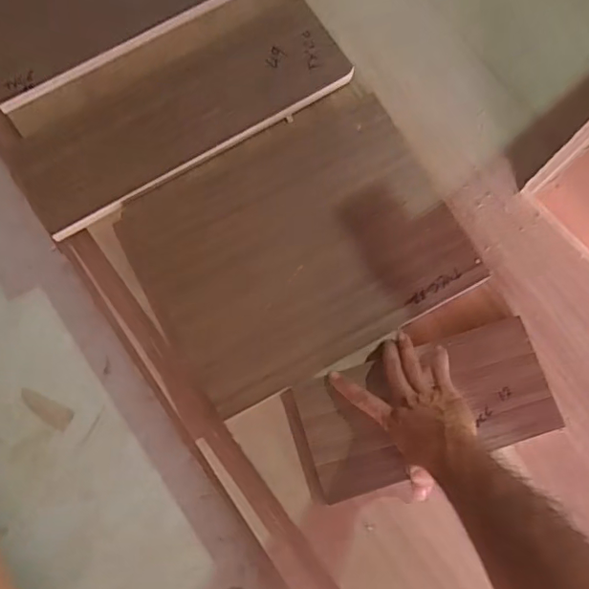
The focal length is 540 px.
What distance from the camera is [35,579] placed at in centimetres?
72.6

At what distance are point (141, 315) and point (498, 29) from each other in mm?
657

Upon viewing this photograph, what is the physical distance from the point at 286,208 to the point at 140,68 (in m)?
0.30

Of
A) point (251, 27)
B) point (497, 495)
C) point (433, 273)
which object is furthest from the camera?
point (251, 27)

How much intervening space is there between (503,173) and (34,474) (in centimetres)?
79.0

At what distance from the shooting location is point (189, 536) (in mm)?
756

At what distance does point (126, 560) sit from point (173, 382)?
0.27m

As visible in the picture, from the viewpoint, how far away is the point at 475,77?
0.77 m

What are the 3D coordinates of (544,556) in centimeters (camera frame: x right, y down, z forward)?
(16.0, 16.8, 34.4)

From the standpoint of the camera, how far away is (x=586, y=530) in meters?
0.63

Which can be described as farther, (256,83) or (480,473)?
(256,83)

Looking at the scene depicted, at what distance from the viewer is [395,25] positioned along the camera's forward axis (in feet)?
2.56

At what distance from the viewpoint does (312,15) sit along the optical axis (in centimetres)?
76.4

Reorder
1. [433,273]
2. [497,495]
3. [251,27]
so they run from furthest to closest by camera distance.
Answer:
[251,27] → [433,273] → [497,495]

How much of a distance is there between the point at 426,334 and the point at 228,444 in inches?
11.23

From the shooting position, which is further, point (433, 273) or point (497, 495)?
point (433, 273)

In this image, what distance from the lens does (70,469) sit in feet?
2.56

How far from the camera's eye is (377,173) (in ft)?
2.32

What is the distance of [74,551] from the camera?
29.20 inches

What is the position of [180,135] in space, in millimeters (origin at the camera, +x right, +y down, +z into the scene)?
(-155, -217, 730)

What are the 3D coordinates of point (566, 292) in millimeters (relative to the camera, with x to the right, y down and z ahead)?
(361, -3, 713)

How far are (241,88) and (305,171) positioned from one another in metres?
0.16

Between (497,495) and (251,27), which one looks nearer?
(497,495)
